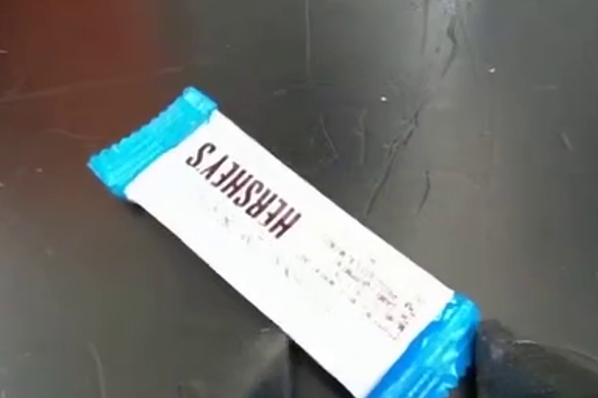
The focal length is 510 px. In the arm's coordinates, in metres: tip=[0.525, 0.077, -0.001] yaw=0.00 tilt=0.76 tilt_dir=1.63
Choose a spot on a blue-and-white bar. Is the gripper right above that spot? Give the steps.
Blue-and-white bar: pixel (288, 261)
Going straight down, the gripper lands at: (379, 354)
Error right in the picture ~ -0.019 m
Error up in the picture ~ 0.018 m
Picture right, in the arm's axes = (cos(yaw), sin(yaw)) = (cos(0.00), sin(0.00)) = (1.000, 0.000)
Picture up, in the arm's axes = (-sin(yaw), cos(yaw)) = (0.000, 1.000)
Move = error right * picture right + error up * picture up = -0.019 * (1.000, 0.000) + 0.018 * (0.000, 1.000) = (-0.019, 0.018) m
Target = tip + move = (0.525, 0.077) + (-0.019, 0.018) = (0.506, 0.095) m
Distance to move = sqrt((-0.019)**2 + 0.018**2) = 0.026 m
Lined up (within 0.02 m)? 0.026 >= 0.02, so no
